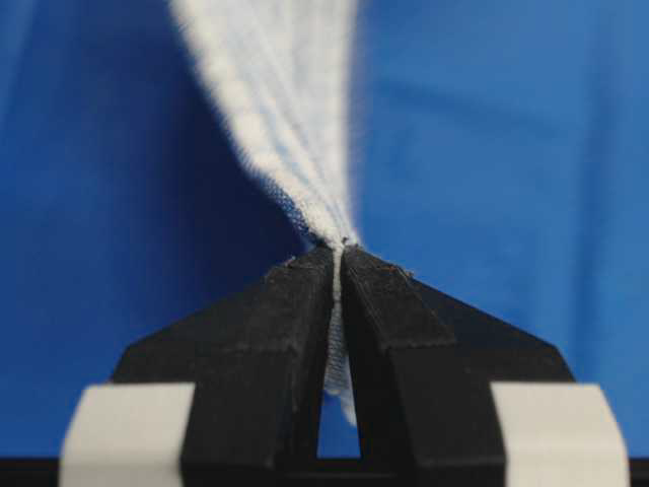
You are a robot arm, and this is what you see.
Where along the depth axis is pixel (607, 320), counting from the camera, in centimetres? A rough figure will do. 31
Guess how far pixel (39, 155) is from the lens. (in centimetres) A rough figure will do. 30
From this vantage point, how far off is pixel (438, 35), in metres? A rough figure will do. 0.32
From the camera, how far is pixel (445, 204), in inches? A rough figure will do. 12
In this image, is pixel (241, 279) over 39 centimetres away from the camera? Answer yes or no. no
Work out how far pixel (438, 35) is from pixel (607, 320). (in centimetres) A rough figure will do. 16
